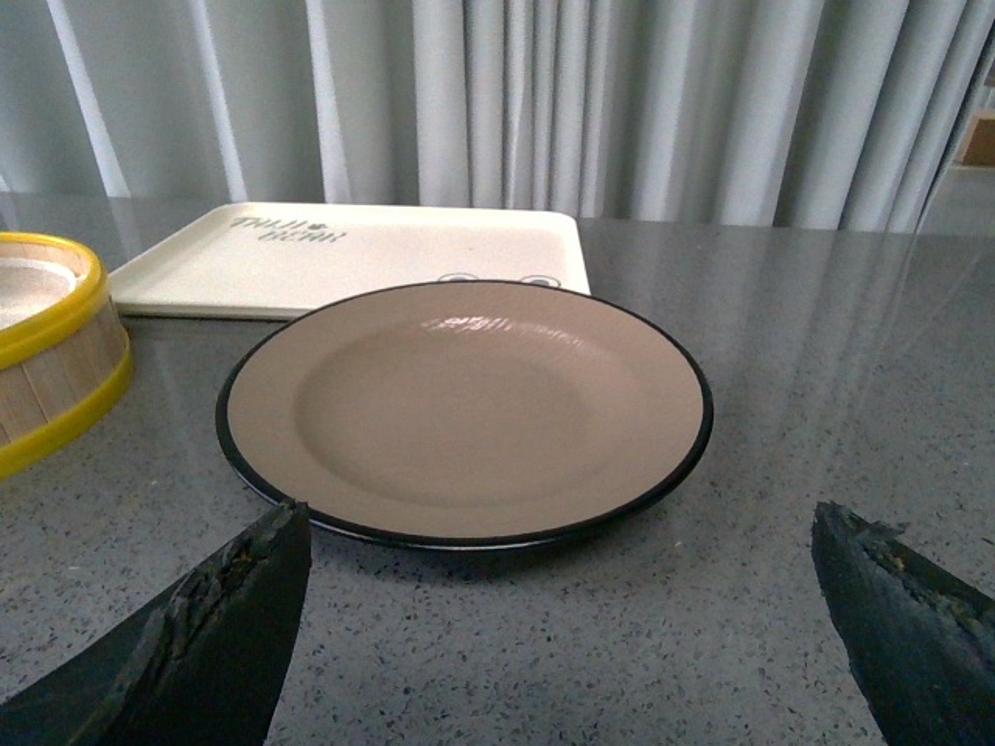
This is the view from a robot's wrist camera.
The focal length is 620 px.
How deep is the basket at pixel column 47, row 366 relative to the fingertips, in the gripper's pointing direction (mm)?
191mm.
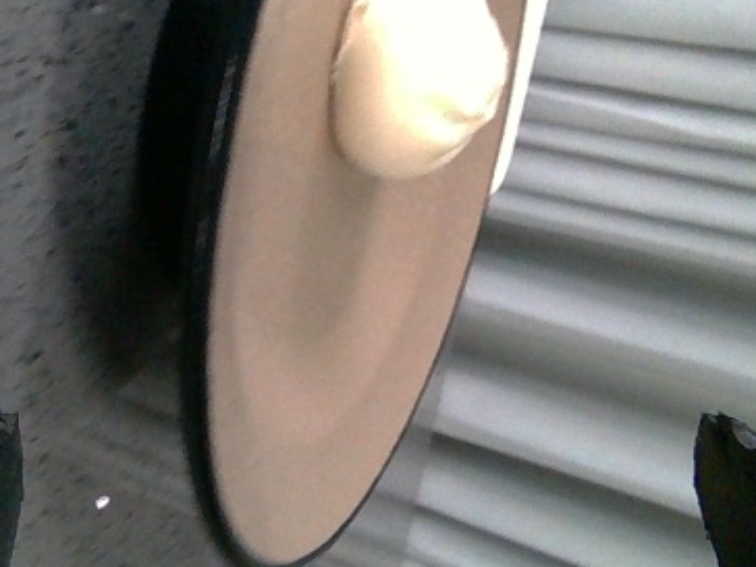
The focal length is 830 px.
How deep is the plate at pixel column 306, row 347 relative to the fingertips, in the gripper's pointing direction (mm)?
116mm.
